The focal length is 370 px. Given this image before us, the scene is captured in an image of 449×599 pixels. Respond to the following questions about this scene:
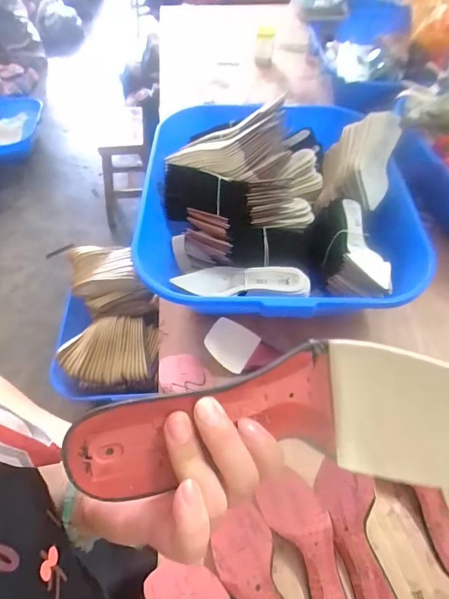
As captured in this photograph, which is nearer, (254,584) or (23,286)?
(254,584)

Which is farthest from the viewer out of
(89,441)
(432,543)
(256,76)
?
(256,76)

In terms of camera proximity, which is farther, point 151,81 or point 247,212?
point 151,81

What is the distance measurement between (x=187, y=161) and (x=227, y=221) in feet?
0.64

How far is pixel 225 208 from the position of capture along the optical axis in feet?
2.34

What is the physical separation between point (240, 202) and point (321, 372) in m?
0.53

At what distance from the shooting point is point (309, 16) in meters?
1.20

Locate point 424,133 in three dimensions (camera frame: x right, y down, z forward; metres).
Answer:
(0.442, -0.367, 0.808)

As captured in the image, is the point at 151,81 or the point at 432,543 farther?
the point at 151,81

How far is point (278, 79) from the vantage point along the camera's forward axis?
130.0 centimetres

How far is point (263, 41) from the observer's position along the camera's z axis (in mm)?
1231

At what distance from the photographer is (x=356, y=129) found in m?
0.80

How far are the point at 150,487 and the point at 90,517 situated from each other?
0.06 meters

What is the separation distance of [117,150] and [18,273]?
0.68 meters

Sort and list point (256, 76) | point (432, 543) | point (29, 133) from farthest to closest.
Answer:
point (29, 133)
point (256, 76)
point (432, 543)

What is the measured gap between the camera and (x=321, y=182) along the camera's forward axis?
2.821 feet

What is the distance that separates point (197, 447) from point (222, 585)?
1.301 feet

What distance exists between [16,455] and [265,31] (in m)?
1.41

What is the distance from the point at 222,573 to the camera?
0.47 m

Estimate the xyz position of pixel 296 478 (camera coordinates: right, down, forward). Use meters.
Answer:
(0.106, 0.265, 0.543)

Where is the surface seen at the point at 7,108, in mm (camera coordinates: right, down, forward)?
(-1265, -1115, 2142)

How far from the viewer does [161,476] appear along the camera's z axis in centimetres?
19.3

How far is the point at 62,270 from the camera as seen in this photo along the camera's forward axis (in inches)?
63.71
